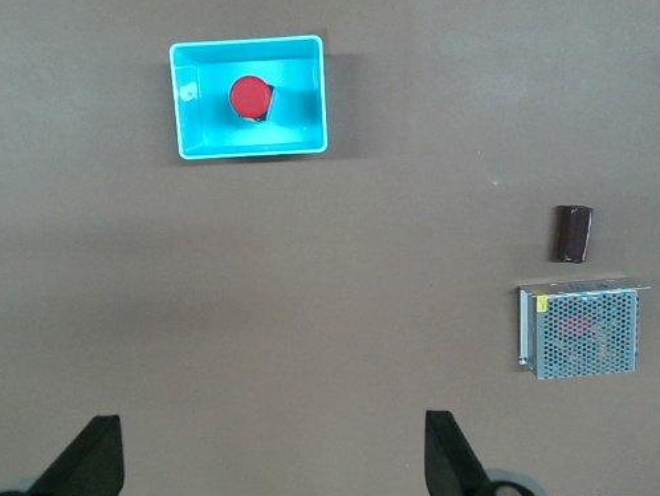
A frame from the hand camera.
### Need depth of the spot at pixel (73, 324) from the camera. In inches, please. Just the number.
23.4

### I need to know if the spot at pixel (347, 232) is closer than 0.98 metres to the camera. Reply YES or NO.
YES

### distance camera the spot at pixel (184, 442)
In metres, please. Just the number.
0.631

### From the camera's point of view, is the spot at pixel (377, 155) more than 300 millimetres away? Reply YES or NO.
YES

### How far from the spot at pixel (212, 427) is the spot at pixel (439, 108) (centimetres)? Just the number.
46.0

